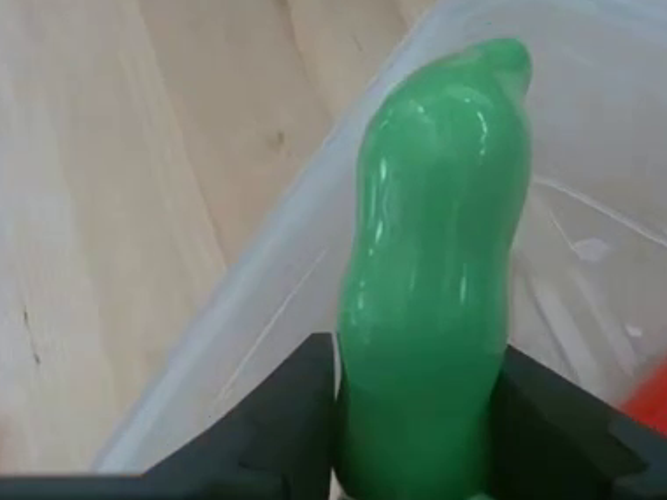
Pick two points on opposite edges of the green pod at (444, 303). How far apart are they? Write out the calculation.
Physical size ≈ 2.6 cm
Edge pixels: (342, 293), (506, 310)
Apparent size = √((506 − 342)² + (310 − 293)²) = 165 px
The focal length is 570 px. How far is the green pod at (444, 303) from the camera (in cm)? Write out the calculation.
Distance from the camera = focal length × physical size / apparent size = 570 × 2.6 / 165 = 9.0 cm
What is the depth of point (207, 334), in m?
0.180
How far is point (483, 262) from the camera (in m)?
0.085
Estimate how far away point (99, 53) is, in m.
0.218
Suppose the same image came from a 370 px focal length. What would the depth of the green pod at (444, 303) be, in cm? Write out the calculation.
Distance from the camera = focal length × physical size / apparent size = 370 × 2.6 / 165 = 5.8 cm
